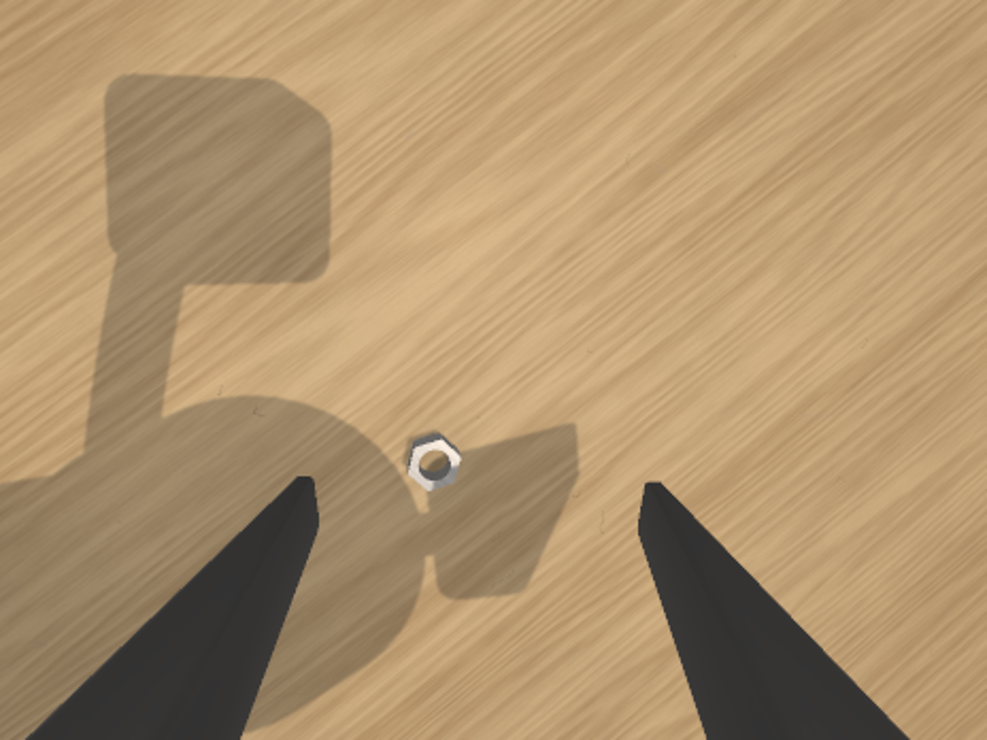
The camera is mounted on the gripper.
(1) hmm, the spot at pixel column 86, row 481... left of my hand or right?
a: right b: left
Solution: b
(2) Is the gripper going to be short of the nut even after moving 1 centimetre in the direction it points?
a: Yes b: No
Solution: a
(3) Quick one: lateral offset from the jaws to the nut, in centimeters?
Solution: 1.1 centimetres to the left.
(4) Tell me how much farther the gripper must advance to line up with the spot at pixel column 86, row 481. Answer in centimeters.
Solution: 0.9 centimetres.
